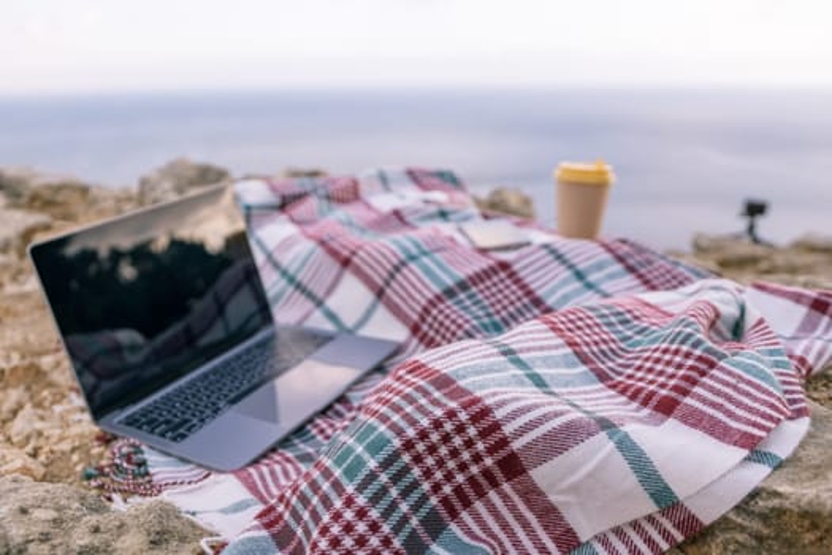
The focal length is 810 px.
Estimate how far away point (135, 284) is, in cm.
92.8
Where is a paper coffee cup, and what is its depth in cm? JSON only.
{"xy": [582, 197], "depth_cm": 119.0}
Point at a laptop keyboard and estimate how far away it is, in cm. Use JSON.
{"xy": [222, 386], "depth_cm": 93.4}
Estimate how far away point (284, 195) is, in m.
1.426
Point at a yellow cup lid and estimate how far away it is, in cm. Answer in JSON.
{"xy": [585, 173], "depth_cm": 116.1}
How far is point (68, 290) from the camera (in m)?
0.857
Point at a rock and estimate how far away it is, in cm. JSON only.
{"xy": [178, 179], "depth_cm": 171.7}
